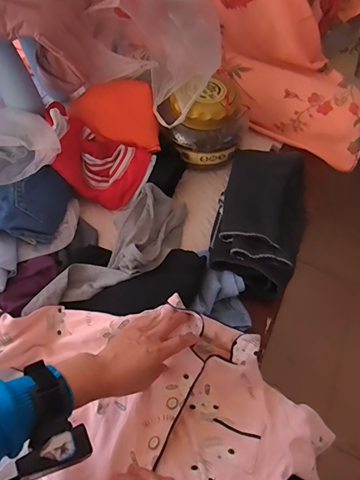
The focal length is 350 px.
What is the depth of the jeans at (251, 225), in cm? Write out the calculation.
Endpoints: (283, 152), (248, 297)
Real size ≈ 28.4 cm
Apparent size = √((283 - 248)² + (297 - 152)²) = 149 px
Distance = focal length × real size / apparent size = 350 × 28.4 / 149 = 66.7 cm
